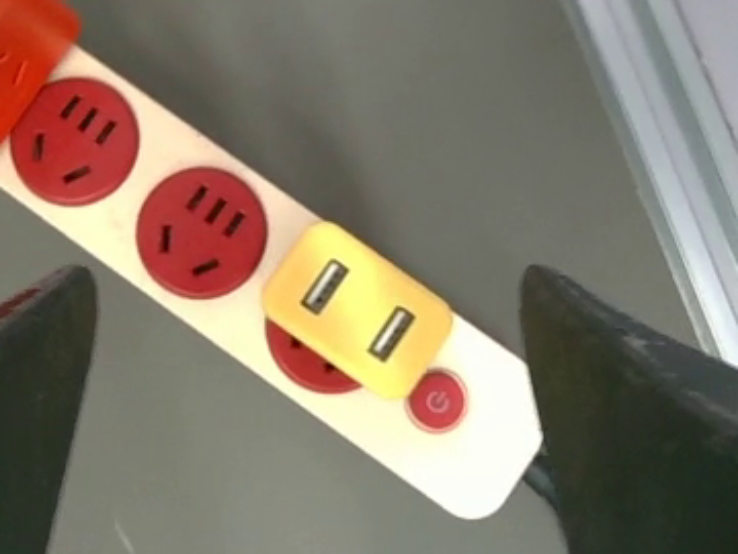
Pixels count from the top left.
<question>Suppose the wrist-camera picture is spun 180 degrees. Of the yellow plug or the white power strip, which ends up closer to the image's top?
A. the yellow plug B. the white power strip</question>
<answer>B. the white power strip</answer>
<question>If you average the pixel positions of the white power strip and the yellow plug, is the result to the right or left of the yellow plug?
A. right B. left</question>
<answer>A. right</answer>
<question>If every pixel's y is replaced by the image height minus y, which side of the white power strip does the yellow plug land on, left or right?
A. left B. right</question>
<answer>A. left</answer>
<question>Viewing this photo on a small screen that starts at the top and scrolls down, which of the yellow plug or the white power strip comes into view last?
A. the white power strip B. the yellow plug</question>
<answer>A. the white power strip</answer>
